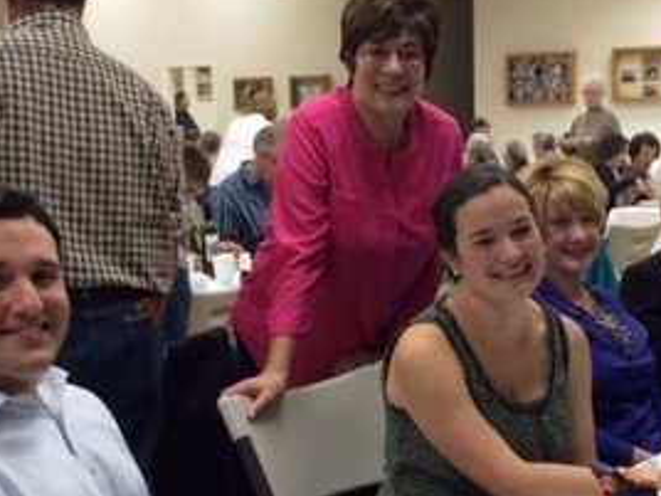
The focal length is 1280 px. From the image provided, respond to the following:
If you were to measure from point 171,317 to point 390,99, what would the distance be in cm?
95

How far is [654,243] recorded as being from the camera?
7.33 meters

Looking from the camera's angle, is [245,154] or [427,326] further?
[245,154]

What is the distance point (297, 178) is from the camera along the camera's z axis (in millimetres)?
2917

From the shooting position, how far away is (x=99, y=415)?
200 cm

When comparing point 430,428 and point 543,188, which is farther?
point 543,188

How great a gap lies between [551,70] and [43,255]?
44.3 ft

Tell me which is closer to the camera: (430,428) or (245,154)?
(430,428)

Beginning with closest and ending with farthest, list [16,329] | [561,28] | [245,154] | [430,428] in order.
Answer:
[16,329], [430,428], [245,154], [561,28]

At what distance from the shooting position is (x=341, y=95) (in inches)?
117

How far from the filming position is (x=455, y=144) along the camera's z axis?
122 inches

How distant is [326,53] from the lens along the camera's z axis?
16.8m

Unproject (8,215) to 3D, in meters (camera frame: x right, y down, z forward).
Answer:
(-0.45, -0.04, 1.84)

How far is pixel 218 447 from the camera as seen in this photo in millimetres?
2910

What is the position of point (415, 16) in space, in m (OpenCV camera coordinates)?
(0.19, -0.50, 2.83)

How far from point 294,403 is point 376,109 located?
2.53 feet

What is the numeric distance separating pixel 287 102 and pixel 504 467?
14.8 m

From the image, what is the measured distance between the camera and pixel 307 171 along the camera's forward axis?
2907mm

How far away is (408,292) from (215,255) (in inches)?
106

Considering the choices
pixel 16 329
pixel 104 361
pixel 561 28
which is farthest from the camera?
pixel 561 28

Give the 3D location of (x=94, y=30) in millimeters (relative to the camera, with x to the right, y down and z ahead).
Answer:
(-2525, -2316, 14369)

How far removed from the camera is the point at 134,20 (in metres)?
14.7

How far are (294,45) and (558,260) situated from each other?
553 inches
